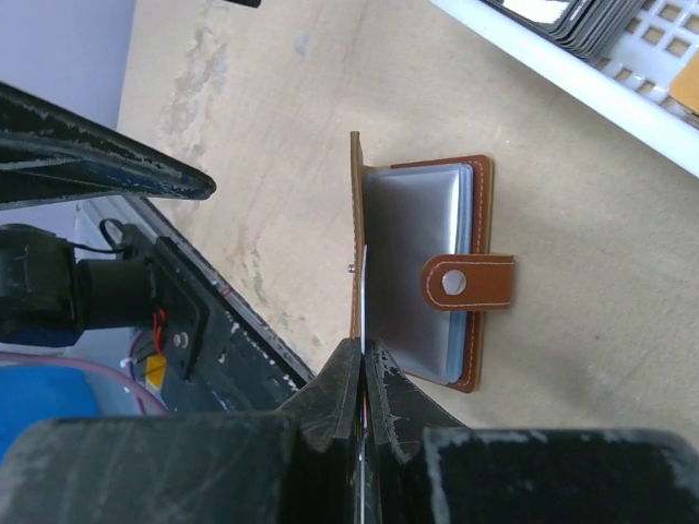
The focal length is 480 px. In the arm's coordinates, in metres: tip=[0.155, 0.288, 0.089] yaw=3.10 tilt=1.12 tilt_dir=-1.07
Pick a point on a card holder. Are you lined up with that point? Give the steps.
Card holder: at (482, 270)
Going straight down, the gripper lands at: (499, 338)
Gap right in the image ≈ 0.007 m, ignoring height (the point only appears left of the landing spot because of the viewpoint)
Gap up in the image ≈ 0.028 m
Image right, in the arm's axes = (cos(yaw), sin(yaw)) = (cos(3.10), sin(3.10)) = (-0.999, 0.042)
Image up, in the arm's axes = (-sin(yaw), cos(yaw)) = (-0.042, -0.999)
Move = gap right × image right + gap up × image up = 0.007 × (-0.999, 0.042) + 0.028 × (-0.042, -0.999) = (-0.008, -0.028) m
New position = tip + move = (0.155, 0.288) + (-0.008, -0.028) = (0.147, 0.260) m
Distance to move = √((-0.008)² + (-0.028)²) = 0.029 m
Lined up (within 0.02 m)? 0.029 ≥ 0.02, so no
